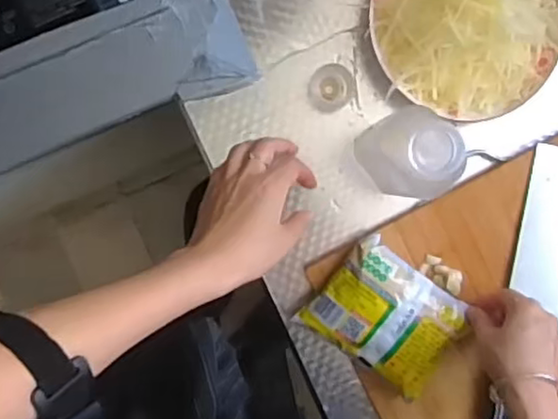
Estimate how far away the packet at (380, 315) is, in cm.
60.9
